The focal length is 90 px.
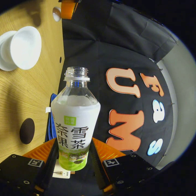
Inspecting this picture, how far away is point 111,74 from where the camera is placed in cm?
65.2

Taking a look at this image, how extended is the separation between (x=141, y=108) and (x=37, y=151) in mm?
719

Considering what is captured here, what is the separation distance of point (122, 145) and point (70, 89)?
60.6 cm

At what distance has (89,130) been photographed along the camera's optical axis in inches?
3.45

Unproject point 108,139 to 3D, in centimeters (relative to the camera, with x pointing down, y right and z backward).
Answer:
(29.3, 8.6, -50.0)

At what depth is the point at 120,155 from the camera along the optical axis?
3.17 inches

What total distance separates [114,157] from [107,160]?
1.5 cm

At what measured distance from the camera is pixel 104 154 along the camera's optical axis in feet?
0.275

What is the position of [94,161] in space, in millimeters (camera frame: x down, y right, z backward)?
(85, 3, -78)

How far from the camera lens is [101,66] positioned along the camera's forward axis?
64.6 centimetres

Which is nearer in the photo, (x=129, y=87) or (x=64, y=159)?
(x=64, y=159)

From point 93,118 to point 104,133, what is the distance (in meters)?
0.480

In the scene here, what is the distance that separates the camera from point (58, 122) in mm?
76

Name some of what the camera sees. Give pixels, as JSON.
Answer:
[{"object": "water bottle", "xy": [75, 119]}, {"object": "blue towel", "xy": [52, 122]}, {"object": "lid", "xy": [56, 14]}, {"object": "coaster", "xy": [27, 130]}, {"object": "teacup", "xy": [26, 47]}]

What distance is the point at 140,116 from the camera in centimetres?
61.0

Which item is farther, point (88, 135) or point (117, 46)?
point (117, 46)

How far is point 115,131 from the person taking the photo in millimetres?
523

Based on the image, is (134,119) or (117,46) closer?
(134,119)
